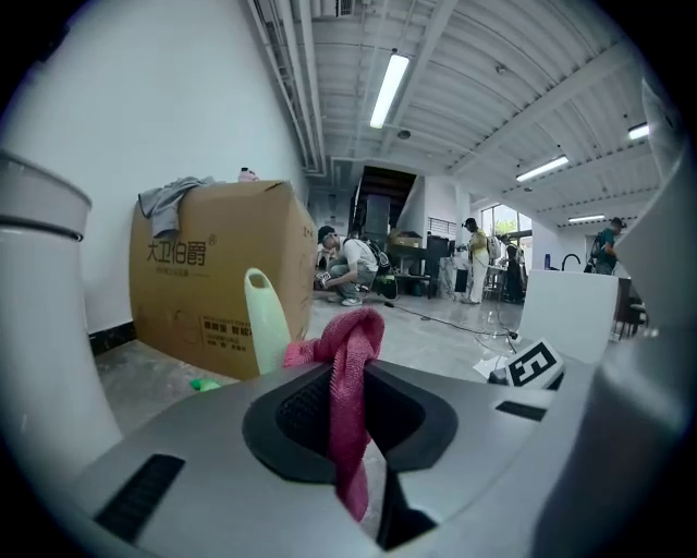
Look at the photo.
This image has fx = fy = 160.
**distance the pink cloth at column 346, row 381 and pixel column 243, row 240
Report lengths in m.**
0.483 metres

**which one closer to camera, pixel column 396, row 312 or the pink cloth at column 346, row 381?**
the pink cloth at column 346, row 381

**Does pixel column 243, row 240 or pixel column 289, row 164 sit farther from the camera?**
pixel column 289, row 164

**Identify whichever of pixel column 301, row 234 and pixel column 335, row 393 lies farther from the camera.**
pixel column 301, row 234

**Distance of pixel column 491, row 207 from the lens (m)?**
3.395 metres

**What's the camera's distance to pixel column 257, row 254 (m)?**
0.438 metres

**how far is pixel column 257, row 254 from pixel column 396, row 312 in real life
Report lengths in m.**
1.470 metres

